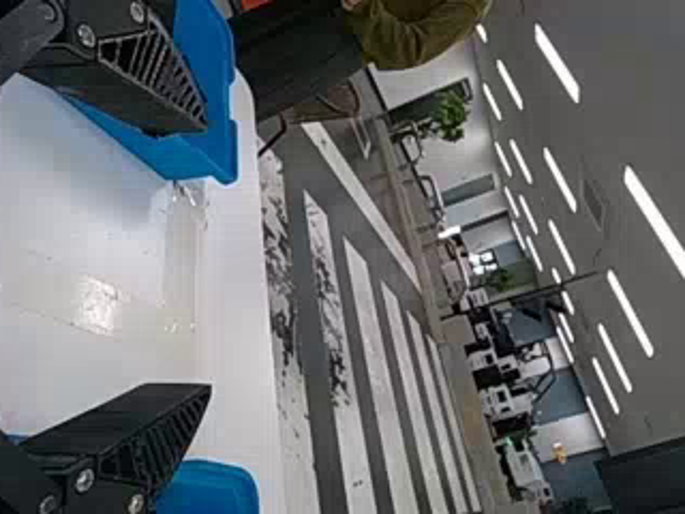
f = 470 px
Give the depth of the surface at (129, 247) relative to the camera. 46.7 cm
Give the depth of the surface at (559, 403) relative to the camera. 925.3 cm
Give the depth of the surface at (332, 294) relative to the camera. 331.3 cm
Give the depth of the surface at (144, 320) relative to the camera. 45.0 cm
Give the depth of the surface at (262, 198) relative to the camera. 277.5 cm
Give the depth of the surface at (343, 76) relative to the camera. 160.1 cm
